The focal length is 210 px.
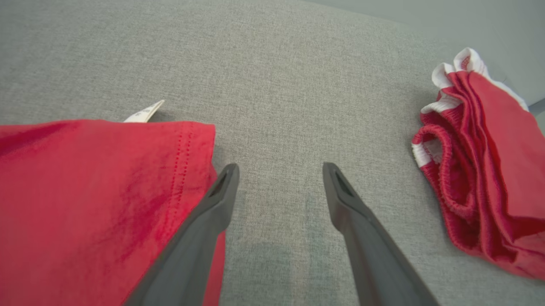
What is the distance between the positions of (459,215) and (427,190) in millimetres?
27

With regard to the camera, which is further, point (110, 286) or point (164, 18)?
point (164, 18)

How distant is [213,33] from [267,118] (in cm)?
10.5

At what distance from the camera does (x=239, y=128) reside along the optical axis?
16.0 centimetres

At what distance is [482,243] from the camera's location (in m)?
0.126

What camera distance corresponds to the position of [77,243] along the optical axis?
10.1 centimetres

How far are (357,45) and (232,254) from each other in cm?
23.6

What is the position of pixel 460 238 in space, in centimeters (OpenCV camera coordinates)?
(13.5, 6.3, 14.5)

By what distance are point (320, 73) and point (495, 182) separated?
15.1 cm

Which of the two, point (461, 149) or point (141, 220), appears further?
point (461, 149)

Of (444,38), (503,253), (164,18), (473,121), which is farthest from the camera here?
(444,38)

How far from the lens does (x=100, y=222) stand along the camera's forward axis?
0.340ft

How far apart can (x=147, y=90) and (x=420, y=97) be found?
9.85 inches

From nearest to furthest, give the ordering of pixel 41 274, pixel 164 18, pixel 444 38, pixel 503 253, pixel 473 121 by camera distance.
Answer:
1. pixel 41 274
2. pixel 503 253
3. pixel 473 121
4. pixel 164 18
5. pixel 444 38

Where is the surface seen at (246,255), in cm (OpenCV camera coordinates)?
(-1.5, 6.5, 13.0)

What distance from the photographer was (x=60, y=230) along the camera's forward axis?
0.337 ft

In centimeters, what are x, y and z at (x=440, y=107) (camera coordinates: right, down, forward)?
(13.7, -3.6, 16.6)

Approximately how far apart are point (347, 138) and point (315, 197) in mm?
58

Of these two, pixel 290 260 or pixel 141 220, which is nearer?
pixel 141 220

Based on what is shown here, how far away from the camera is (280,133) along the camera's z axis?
0.164 meters

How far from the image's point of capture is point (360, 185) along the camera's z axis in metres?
0.159

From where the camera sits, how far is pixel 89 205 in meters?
0.106

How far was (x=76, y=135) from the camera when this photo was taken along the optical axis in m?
0.126
